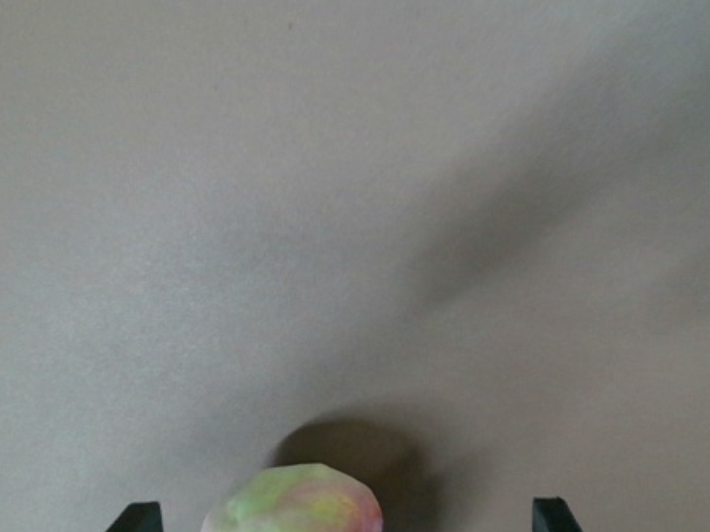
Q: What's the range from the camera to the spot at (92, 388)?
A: 28.1 centimetres, roughly.
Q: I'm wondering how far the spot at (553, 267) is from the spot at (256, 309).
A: Just about 11.6 centimetres.
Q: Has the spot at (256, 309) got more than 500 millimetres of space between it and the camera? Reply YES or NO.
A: NO
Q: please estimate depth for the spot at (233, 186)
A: Somewhere near 24.0 centimetres.
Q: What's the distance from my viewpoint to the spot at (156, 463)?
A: It's roughly 28.6 centimetres from the lens.
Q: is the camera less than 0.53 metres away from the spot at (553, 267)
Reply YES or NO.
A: YES
